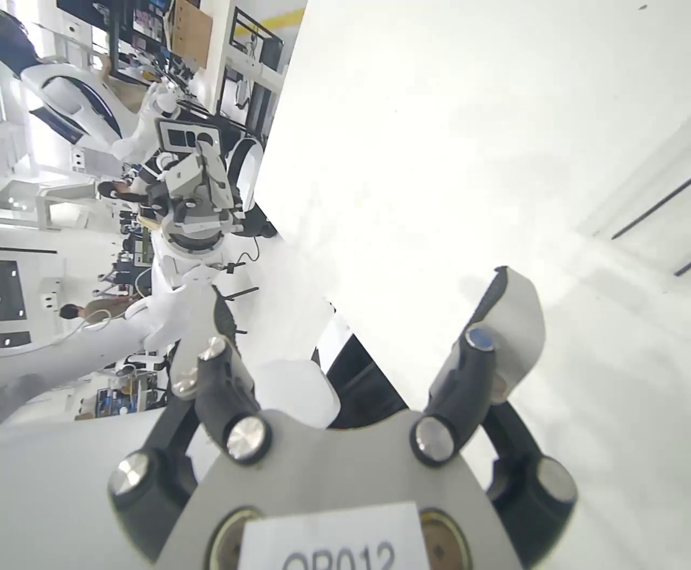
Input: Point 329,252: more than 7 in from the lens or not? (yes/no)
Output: yes
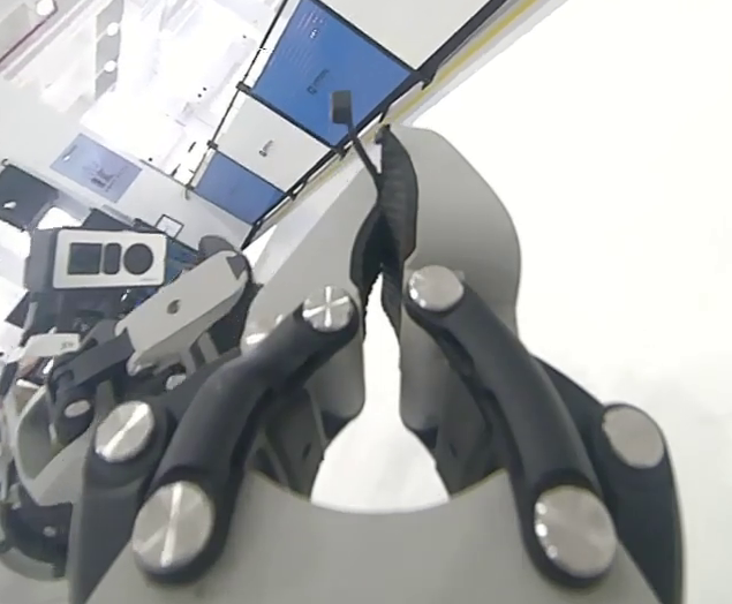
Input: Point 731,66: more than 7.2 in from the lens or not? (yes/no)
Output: yes
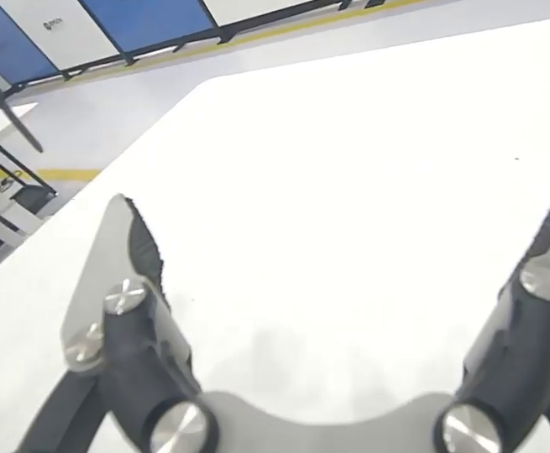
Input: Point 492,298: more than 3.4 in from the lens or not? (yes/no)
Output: yes
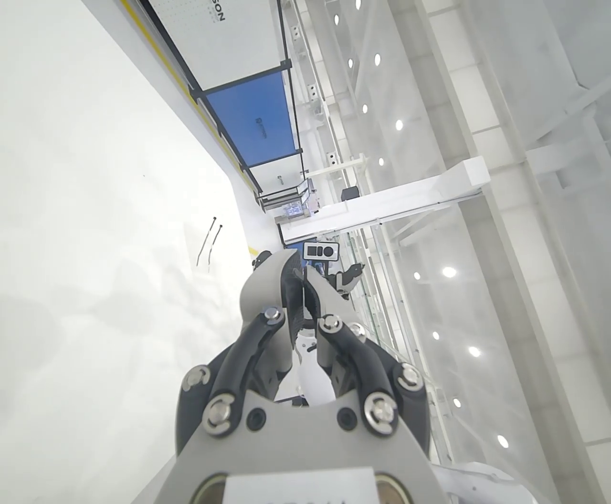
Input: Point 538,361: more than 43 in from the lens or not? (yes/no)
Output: yes
